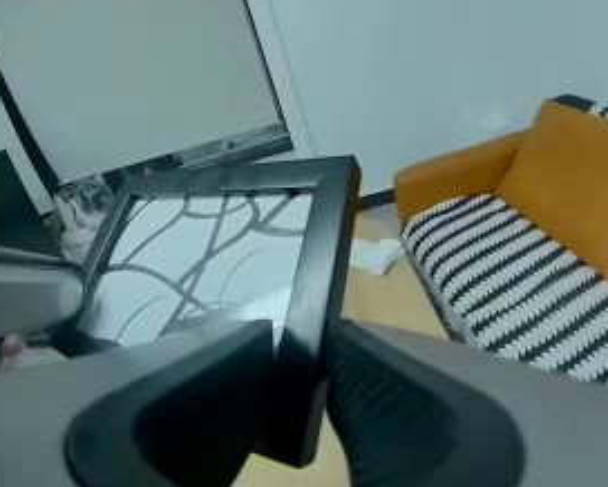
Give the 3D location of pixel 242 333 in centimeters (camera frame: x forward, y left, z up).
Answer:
(10.4, 1.9, -2.8)

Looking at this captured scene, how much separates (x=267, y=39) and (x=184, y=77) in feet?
1.854

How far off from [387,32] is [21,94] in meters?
2.435

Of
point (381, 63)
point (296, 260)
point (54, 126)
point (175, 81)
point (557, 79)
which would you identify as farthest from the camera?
point (54, 126)

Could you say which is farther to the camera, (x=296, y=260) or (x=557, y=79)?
(x=557, y=79)

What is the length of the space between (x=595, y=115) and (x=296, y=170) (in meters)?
1.075

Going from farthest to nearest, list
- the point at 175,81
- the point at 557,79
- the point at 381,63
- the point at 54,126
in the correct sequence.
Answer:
the point at 54,126 → the point at 175,81 → the point at 381,63 → the point at 557,79

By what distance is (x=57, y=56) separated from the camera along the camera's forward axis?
1593 millimetres

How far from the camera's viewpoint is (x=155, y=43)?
156.3 centimetres

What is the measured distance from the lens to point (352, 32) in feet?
4.628

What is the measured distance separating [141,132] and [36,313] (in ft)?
6.878

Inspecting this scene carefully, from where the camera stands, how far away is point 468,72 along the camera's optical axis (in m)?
1.478

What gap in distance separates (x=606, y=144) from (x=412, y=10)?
1.148 meters

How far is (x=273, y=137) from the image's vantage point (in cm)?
204.6

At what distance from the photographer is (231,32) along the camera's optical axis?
1.532 meters

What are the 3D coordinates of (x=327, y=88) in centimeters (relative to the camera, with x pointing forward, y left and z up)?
(158.0, -12.5, 78.8)

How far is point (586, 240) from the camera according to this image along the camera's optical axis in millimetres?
703

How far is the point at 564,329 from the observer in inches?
24.92

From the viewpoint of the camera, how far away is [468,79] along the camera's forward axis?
149.9 centimetres

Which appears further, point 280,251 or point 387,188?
point 387,188

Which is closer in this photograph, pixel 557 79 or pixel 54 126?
pixel 557 79

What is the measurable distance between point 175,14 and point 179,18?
0.037m

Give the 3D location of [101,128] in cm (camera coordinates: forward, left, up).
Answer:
(187.7, 132.3, 69.3)
